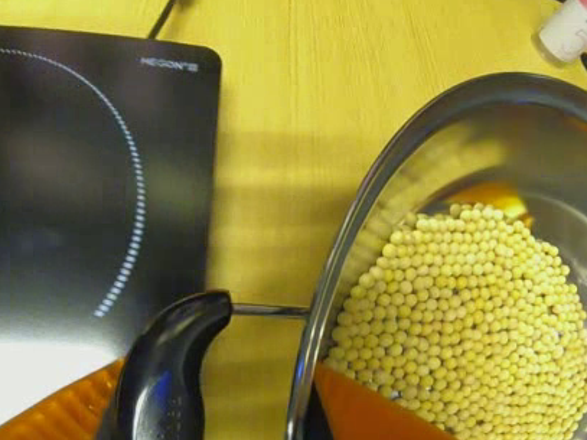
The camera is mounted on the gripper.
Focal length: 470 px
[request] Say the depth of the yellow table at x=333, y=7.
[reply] 36.2 centimeters
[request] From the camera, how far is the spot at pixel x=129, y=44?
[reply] 22.7 centimeters
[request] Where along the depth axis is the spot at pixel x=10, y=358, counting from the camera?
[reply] 16.0 centimeters
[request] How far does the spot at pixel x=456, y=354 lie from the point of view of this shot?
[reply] 19.9 centimeters
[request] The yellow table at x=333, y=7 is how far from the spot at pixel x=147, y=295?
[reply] 31.6 centimeters
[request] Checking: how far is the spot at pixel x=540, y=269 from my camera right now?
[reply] 23.0 centimeters
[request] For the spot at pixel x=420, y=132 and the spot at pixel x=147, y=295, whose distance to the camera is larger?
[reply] the spot at pixel x=147, y=295
